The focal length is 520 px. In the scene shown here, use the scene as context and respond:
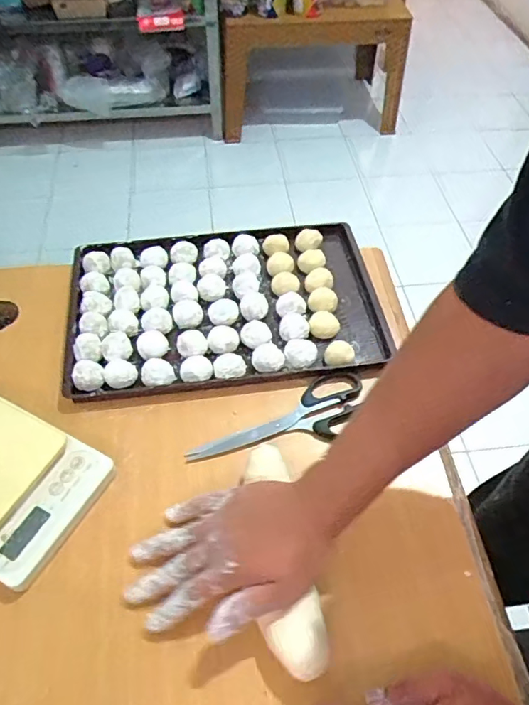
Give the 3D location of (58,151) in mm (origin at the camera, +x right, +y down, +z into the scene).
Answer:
(-878, -856, 2224)

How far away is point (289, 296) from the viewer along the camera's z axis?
2.088 feet

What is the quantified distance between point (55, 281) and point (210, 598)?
43.4 centimetres

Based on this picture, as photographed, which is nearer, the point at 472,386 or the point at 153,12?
the point at 472,386

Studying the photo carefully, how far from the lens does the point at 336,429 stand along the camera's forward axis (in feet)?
1.813

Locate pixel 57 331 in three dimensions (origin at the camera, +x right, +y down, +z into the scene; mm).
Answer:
(-257, -26, 646)

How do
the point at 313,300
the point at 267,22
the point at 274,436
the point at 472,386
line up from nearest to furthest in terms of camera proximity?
the point at 472,386 < the point at 274,436 < the point at 313,300 < the point at 267,22

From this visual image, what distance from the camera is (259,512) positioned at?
0.429m

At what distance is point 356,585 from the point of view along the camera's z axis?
0.482 metres

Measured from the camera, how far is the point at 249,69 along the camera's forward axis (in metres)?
2.117

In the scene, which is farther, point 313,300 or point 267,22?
point 267,22

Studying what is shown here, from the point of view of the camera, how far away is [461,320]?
1.252ft

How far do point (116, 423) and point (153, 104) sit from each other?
190.8cm

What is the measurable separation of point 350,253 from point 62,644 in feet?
1.797

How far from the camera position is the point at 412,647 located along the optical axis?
0.442m

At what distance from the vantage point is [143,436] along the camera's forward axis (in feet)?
1.788

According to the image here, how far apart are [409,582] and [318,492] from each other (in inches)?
5.59

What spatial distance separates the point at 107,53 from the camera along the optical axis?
196.0 centimetres

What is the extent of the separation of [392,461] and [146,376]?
282 millimetres

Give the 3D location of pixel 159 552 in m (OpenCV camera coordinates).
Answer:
(-0.093, 0.178, 0.464)

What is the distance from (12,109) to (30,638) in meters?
2.226

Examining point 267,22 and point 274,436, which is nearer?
point 274,436

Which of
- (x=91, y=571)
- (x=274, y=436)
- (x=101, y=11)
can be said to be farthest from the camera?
(x=101, y=11)
